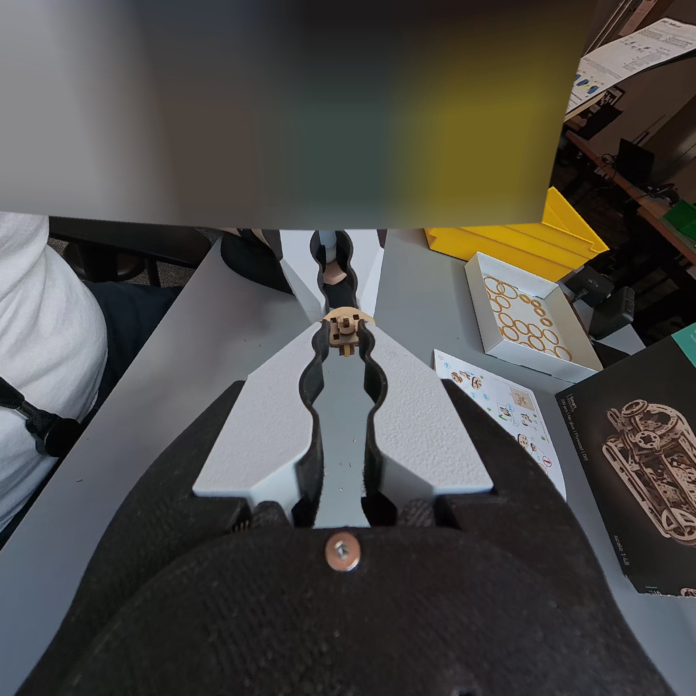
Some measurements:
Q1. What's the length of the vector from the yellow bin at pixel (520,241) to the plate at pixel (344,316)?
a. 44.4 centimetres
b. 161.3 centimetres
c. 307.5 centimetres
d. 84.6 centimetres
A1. a

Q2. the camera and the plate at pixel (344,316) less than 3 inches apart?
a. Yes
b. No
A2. b

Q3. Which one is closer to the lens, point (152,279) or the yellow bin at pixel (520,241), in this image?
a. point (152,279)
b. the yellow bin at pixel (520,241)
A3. b

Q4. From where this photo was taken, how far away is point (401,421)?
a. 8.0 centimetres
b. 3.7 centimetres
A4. a

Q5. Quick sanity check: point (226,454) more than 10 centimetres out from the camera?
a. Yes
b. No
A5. b

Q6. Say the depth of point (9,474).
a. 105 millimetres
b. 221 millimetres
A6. b

